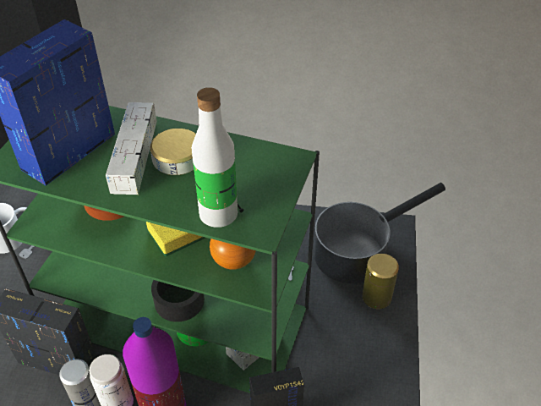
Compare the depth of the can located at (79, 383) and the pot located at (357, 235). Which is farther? The pot.
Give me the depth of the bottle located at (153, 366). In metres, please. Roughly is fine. 1.1 meters.
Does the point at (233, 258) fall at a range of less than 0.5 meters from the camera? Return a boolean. False
